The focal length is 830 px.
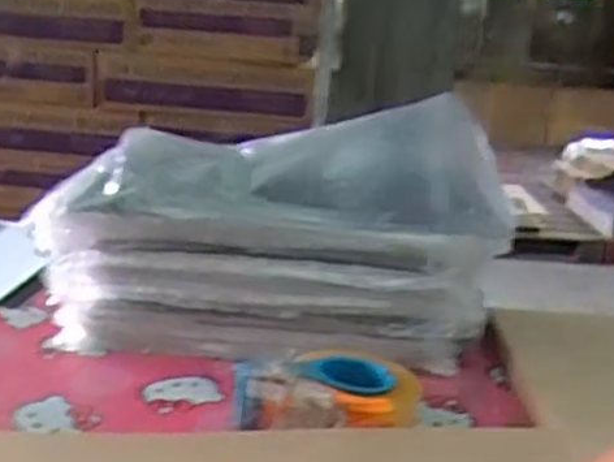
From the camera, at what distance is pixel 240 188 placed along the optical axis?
101.7 cm

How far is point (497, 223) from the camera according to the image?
3.207 ft

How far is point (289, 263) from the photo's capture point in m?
0.910

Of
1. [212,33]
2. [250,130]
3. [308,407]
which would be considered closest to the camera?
[308,407]

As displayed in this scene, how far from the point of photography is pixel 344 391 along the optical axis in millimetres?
749

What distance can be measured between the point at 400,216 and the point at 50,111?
1.307 m

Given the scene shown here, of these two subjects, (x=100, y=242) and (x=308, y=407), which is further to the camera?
(x=100, y=242)

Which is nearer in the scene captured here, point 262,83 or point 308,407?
point 308,407

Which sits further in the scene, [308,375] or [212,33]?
[212,33]

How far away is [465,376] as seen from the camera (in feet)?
2.994

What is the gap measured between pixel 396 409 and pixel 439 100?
510 millimetres

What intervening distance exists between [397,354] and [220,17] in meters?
1.199

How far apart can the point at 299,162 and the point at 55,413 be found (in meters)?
0.452

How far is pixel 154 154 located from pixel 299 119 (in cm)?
108.4

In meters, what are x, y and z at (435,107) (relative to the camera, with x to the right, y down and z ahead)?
(0.172, -0.166, 1.120)

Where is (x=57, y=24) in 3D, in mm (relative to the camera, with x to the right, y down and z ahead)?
(-600, -498, 1976)

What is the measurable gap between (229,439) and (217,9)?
4.639 ft

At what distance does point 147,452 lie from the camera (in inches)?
26.55

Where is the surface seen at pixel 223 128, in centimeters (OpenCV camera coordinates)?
(-20.8, -25.5, 204.6)

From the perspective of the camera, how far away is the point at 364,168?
3.703 feet

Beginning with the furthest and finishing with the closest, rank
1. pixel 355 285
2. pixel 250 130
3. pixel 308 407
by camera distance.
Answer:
pixel 250 130 → pixel 355 285 → pixel 308 407

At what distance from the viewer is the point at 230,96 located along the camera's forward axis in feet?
6.522

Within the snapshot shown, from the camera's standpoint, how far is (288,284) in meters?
0.911
